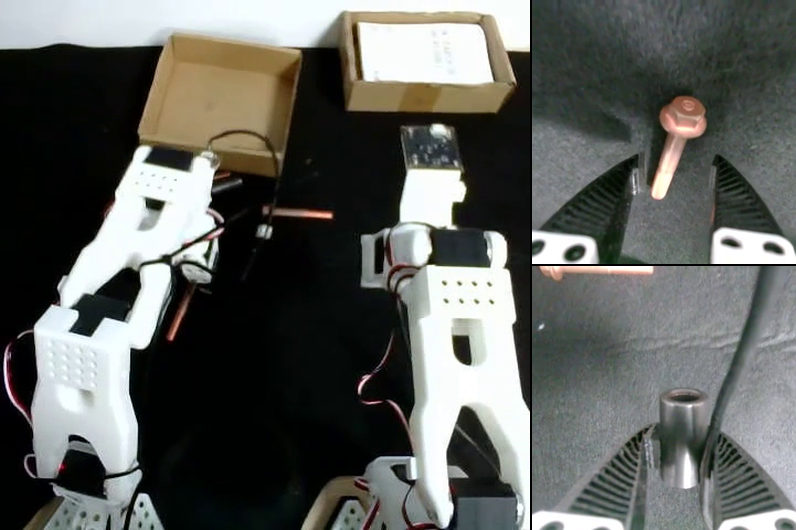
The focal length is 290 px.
The spot at x=541, y=373 has a depth from the camera of 23.9 cm.
In camera coordinates, the spot at x=726, y=297 has a depth of 22.0 cm.
From the look of it, the sleeve near x=683, y=415 is 11.2 cm from the camera.
The spot at x=794, y=474 sits 22.4 cm from the camera.
The spot at x=641, y=427 lies at roughly 23.4 cm from the camera.
